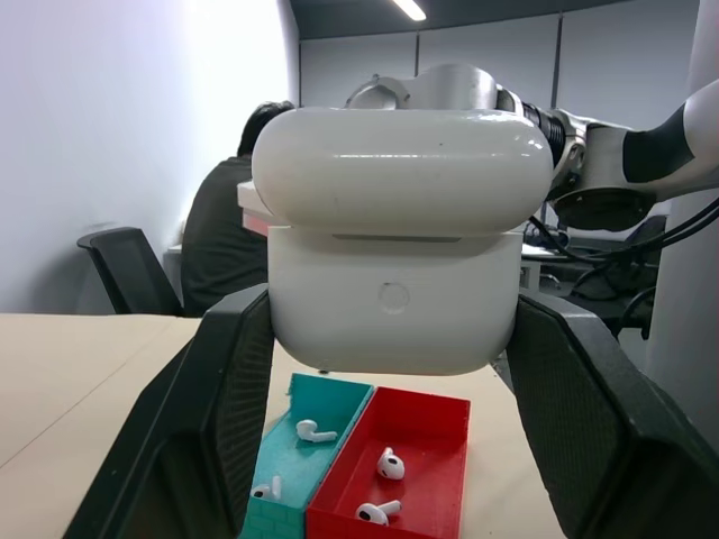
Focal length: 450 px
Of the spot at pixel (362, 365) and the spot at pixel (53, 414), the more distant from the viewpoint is the spot at pixel (53, 414).
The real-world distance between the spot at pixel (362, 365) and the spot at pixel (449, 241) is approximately thirty-one millimetres.
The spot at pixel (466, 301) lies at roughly eighty-seven millimetres from the camera.
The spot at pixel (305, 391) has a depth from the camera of four hundred thirty millimetres.
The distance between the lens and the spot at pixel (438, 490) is three hundred thirty-eight millimetres.
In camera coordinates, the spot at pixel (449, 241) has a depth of eighty-six millimetres.
